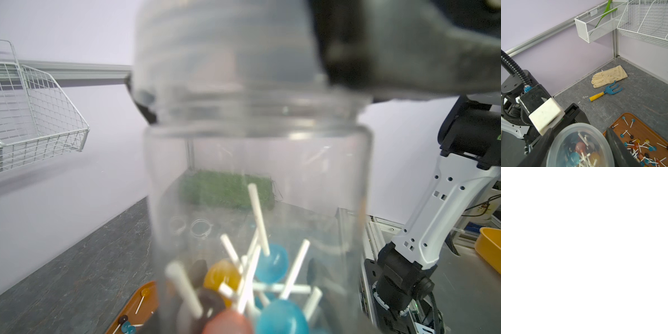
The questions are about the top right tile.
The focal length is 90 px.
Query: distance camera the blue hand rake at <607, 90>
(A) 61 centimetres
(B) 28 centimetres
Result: (A)
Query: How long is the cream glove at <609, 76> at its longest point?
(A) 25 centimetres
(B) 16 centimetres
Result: (A)
